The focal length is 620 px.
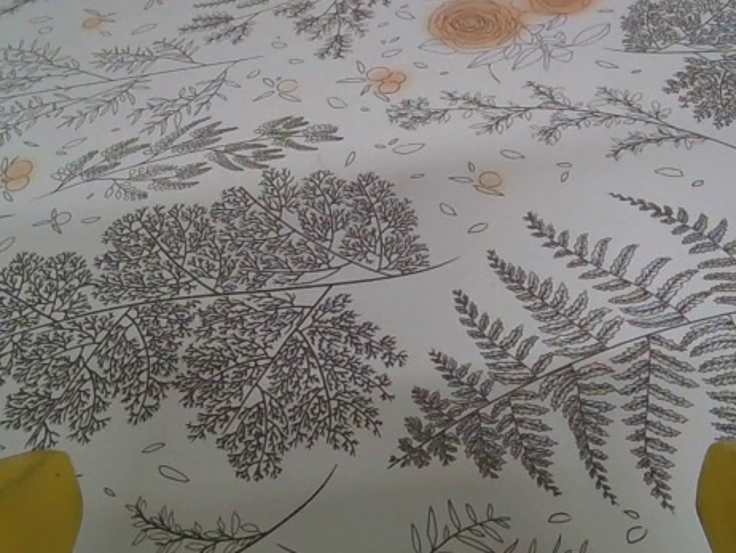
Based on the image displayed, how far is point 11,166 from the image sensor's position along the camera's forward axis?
23.7cm

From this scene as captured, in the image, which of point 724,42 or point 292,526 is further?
point 724,42

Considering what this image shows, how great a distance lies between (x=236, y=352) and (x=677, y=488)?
0.390 ft

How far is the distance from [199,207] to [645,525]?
16.2 centimetres

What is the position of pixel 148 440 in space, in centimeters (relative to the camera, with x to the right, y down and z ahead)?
(-5.8, 4.3, 16.7)

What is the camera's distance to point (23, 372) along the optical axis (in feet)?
0.600

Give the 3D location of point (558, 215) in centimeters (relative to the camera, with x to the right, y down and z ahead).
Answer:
(6.1, -1.9, 19.7)

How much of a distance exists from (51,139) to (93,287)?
0.271ft

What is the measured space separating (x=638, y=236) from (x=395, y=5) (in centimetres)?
15.6

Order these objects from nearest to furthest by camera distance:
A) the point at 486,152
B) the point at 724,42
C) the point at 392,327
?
the point at 392,327
the point at 486,152
the point at 724,42

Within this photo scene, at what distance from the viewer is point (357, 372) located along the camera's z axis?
0.172 m

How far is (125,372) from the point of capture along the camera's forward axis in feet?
0.590

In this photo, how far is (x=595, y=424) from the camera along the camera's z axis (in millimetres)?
157

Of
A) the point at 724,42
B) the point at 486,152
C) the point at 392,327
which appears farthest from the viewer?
the point at 724,42

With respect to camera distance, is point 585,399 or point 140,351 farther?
point 140,351

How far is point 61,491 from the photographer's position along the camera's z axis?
0.303ft

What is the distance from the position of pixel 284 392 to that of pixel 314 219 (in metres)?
0.062

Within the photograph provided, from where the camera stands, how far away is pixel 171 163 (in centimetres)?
22.9

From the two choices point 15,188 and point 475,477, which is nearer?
point 475,477

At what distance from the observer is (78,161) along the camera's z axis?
234 millimetres

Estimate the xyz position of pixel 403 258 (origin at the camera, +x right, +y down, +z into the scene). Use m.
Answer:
(0.011, -0.006, 0.193)

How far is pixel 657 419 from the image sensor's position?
156mm

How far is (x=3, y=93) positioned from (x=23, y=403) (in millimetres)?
158
